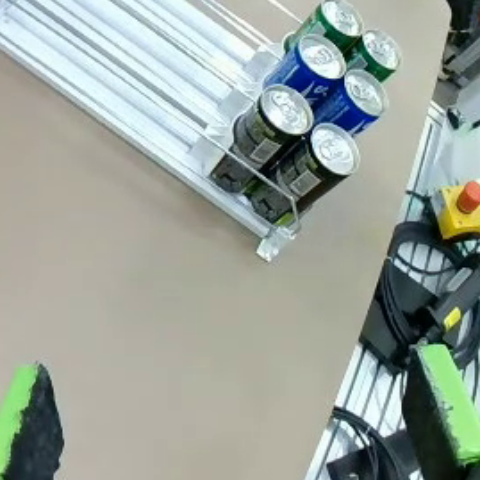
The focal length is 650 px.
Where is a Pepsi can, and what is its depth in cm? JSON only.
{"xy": [311, 66], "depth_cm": 56.7}
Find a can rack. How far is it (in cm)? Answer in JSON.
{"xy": [97, 16], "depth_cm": 67.2}
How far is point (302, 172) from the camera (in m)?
0.561
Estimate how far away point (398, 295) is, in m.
0.857
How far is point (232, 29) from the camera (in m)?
0.761
